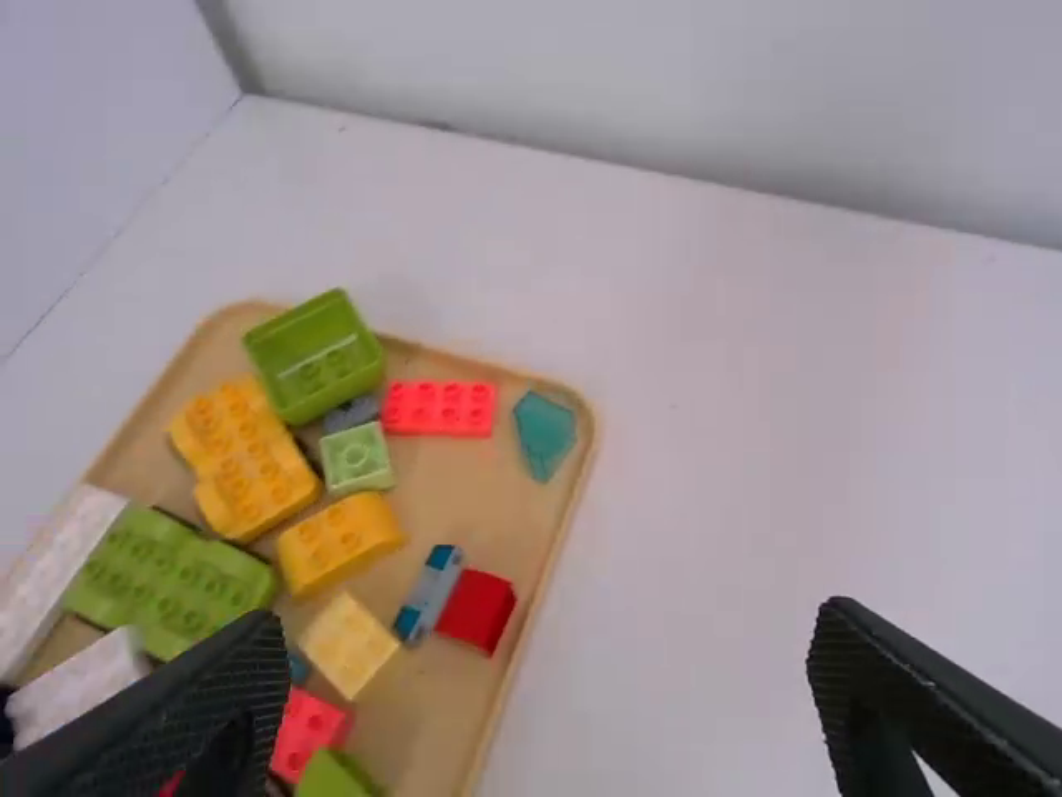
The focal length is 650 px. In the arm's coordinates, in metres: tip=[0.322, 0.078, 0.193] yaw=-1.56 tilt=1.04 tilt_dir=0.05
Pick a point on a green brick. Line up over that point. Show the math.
Green brick: pixel (317, 356)
Going straight down, the gripper lands at: (582, 765)
Error right in the image ~ -0.150 m
Error up in the image ~ 0.213 m
Image right, in the arm's axes = (cos(yaw), sin(yaw)) = (cos(-1.56), sin(-1.56)) = (0.011, -1.000)
Image up, in the arm's axes = (-sin(yaw), cos(yaw)) = (1.000, 0.011)
Move = error right * image right + error up * image up = -0.150 * (0.011, -1.000) + 0.213 * (1.000, 0.011) = (0.211, 0.152) m
New position = tip + move = (0.322, 0.078) + (0.211, 0.152) = (0.533, 0.230) m
Distance to move = sqrt(0.211**2 + 0.152**2) = 0.260 m
Already lined up (within 0.02 m)? 0.260 >= 0.02, so no
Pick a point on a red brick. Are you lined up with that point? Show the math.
Red brick: pixel (440, 407)
Going straight down, the gripper lands at: (582, 765)
Error right in the image ~ -0.075 m
Error up in the image ~ 0.180 m
Image right, in the arm's axes = (cos(yaw), sin(yaw)) = (cos(-1.56), sin(-1.56)) = (0.011, -1.000)
Image up, in the arm's axes = (-sin(yaw), cos(yaw)) = (1.000, 0.011)
Move = error right * image right + error up * image up = -0.075 * (0.011, -1.000) + 0.180 * (1.000, 0.011) = (0.179, 0.077) m
New position = tip + move = (0.322, 0.078) + (0.179, 0.077) = (0.501, 0.155) m
Distance to move = sqrt(0.179**2 + 0.077**2) = 0.195 m
Lined up (within 0.02 m)? 0.195 >= 0.02, so no
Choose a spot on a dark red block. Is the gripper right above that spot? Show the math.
Dark red block: pixel (477, 610)
Going straight down, the gripper lands at: (582, 765)
Error right in the image ~ -0.045 m
Error up in the image ~ 0.061 m
Image right, in the arm's axes = (cos(yaw), sin(yaw)) = (cos(-1.56), sin(-1.56)) = (0.011, -1.000)
Image up, in the arm's axes = (-sin(yaw), cos(yaw)) = (1.000, 0.011)
Move = error right * image right + error up * image up = -0.045 * (0.011, -1.000) + 0.061 * (1.000, 0.011) = (0.061, 0.046) m
New position = tip + move = (0.322, 0.078) + (0.061, 0.046) = (0.383, 0.124) m
Distance to move = sqrt(0.061**2 + 0.046**2) = 0.076 m
Lined up (within 0.02 m)? 0.076 >= 0.02, so no
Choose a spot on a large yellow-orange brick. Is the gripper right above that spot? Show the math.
Large yellow-orange brick: pixel (251, 464)
Going straight down, the gripper lands at: (582, 765)
Error right in the image ~ -0.173 m
Error up in the image ~ 0.142 m
Image right, in the arm's axes = (cos(yaw), sin(yaw)) = (cos(-1.56), sin(-1.56)) = (0.011, -1.000)
Image up, in the arm's axes = (-sin(yaw), cos(yaw)) = (1.000, 0.011)
Move = error right * image right + error up * image up = -0.173 * (0.011, -1.000) + 0.142 * (1.000, 0.011) = (0.140, 0.175) m
New position = tip + move = (0.322, 0.078) + (0.140, 0.175) = (0.462, 0.253) m
Distance to move = sqrt(0.140**2 + 0.175**2) = 0.224 m
Lined up (within 0.02 m)? 0.224 >= 0.02, so no
